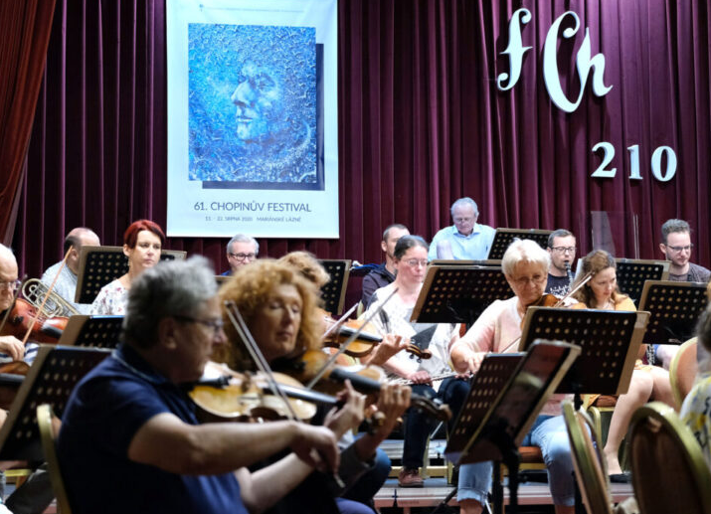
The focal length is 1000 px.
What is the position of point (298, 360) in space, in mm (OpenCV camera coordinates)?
(-145, 264, 2548)

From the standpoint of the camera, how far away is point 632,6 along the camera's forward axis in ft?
27.9

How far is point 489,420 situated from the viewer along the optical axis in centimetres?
284

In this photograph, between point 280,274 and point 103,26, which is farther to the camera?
point 103,26

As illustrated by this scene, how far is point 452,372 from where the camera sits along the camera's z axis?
15.2 feet

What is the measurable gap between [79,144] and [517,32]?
3603mm

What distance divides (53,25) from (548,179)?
4128 mm

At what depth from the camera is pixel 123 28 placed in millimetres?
7549

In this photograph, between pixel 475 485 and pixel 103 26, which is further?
pixel 103 26

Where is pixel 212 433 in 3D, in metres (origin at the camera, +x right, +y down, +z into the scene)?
(-0.24, 0.29, 1.66)

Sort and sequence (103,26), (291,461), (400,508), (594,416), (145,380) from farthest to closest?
(103,26)
(400,508)
(594,416)
(291,461)
(145,380)

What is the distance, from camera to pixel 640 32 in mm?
8517

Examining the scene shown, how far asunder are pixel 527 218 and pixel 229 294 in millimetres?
6117

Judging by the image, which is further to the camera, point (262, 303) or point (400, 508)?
point (400, 508)

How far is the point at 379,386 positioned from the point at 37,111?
5760 millimetres

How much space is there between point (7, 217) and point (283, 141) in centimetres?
211

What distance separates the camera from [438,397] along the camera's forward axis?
15.5 ft

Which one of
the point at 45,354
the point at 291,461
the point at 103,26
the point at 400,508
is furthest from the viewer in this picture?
the point at 103,26

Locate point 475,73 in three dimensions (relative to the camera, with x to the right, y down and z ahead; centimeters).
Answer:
(98, -151, 819)

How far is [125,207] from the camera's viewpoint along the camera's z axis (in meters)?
7.57

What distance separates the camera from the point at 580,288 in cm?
496

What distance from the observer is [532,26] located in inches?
325

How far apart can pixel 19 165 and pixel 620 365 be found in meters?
4.97
